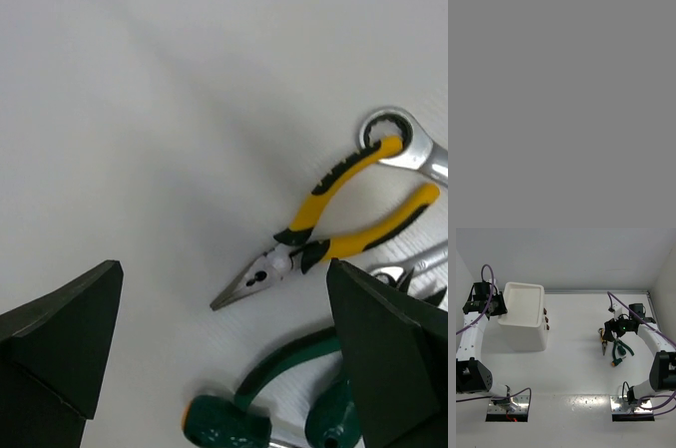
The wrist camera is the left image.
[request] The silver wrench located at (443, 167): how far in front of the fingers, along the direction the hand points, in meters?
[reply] 0.092 meters.
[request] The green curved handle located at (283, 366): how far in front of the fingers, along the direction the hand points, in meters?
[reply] 0.011 meters.
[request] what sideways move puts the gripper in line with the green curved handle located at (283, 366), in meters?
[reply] Right by 0.037 meters.
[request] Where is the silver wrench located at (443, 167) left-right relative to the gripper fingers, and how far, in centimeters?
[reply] Right by 13.0 centimeters.
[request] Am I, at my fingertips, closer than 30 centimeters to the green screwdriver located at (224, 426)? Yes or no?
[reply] Yes.
